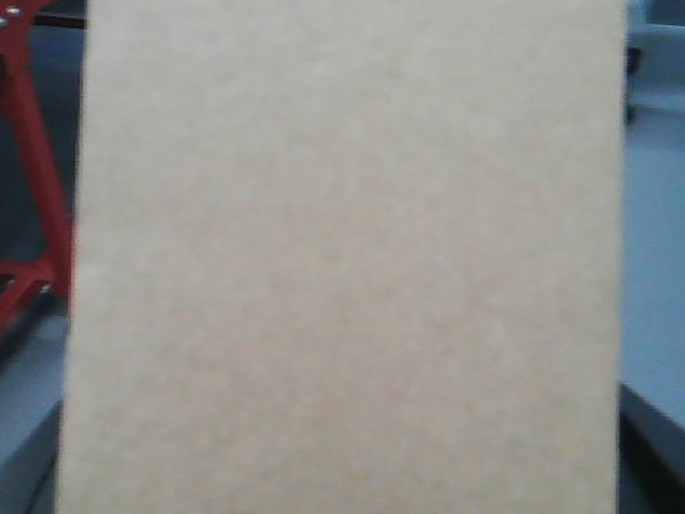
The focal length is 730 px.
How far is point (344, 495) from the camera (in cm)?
7.2
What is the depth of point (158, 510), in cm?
7.2
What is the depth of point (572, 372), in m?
0.072
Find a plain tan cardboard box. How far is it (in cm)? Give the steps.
Pixel: (343, 364)
Opposite edges: (80, 230), (617, 240)
Size in pixels = √((617 - 80)² + (240 - 230)²) = 537 px
Real size ≈ 5.3 cm
Depth = focal length · real size / size in pixels = 730 · 5.3 / 537 = 7.2 cm
